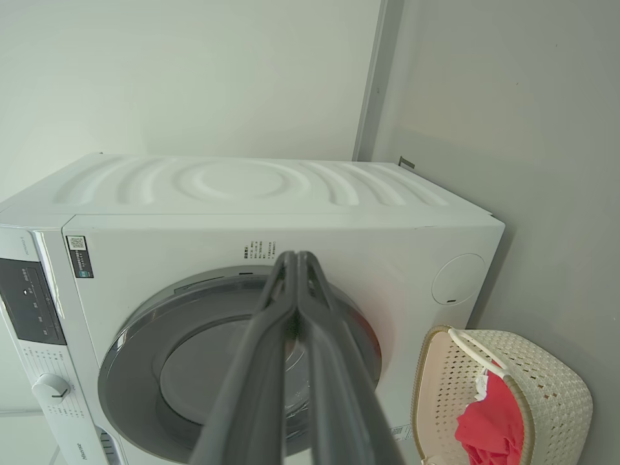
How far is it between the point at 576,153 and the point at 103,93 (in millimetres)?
895

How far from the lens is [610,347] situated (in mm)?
352

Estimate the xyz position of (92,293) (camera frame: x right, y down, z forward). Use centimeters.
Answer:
(-25.6, 7.2, 35.5)

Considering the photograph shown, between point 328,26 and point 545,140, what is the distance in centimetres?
57.0

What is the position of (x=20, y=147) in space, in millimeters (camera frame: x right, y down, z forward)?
(-716, -211, 714)

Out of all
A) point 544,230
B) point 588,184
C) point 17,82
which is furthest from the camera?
point 17,82

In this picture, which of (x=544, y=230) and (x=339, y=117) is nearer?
(x=544, y=230)

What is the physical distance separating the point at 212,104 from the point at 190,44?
13.8 centimetres

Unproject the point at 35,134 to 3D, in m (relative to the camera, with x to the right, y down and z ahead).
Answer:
(-0.668, -0.241, 0.709)

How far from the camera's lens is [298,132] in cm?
85.0

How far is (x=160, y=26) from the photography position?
676 mm

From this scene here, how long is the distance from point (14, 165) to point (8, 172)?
27mm

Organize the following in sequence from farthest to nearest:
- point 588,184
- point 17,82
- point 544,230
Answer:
point 17,82 > point 544,230 > point 588,184

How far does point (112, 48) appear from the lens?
0.67 meters

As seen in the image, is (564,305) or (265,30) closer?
(564,305)

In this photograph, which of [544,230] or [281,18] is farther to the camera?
[281,18]

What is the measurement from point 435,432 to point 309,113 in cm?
73.4

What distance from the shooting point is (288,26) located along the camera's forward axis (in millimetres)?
738

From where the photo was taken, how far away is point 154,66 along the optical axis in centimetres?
70.7

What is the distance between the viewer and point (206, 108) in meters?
0.78

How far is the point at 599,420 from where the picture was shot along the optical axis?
36.5 centimetres

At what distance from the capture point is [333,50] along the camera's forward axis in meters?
0.79

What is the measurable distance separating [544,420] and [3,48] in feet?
3.73
